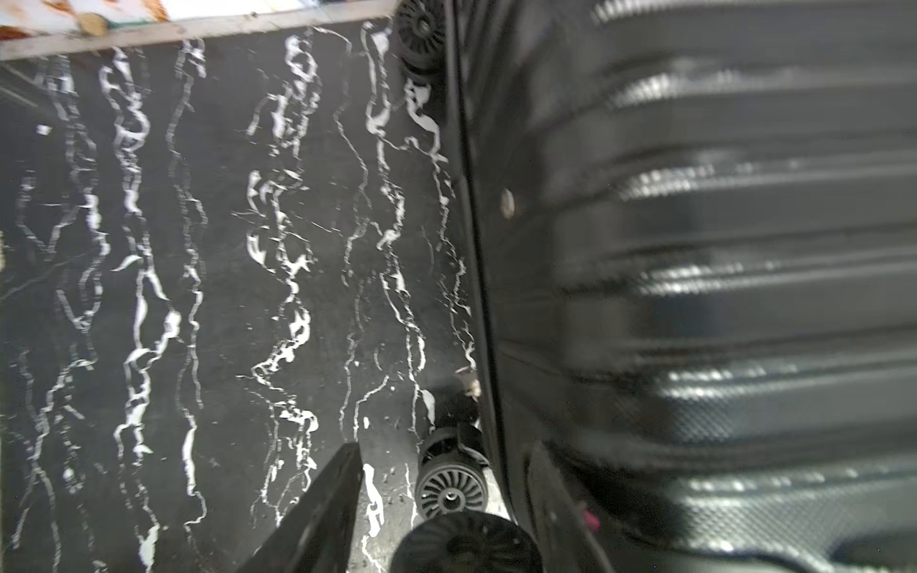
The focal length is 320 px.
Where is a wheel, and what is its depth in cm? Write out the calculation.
Location: (450, 490)
Edge pixels: (415, 488), (484, 478)
Apparent size = √((484 - 415)² + (488 - 478)²) = 70 px
Physical size ≈ 4.8 cm
Distance = focal length · physical size / apparent size = 320 · 4.8 / 70 = 21.9 cm
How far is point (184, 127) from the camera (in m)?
0.29
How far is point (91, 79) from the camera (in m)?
0.29
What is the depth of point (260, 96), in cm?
29.2
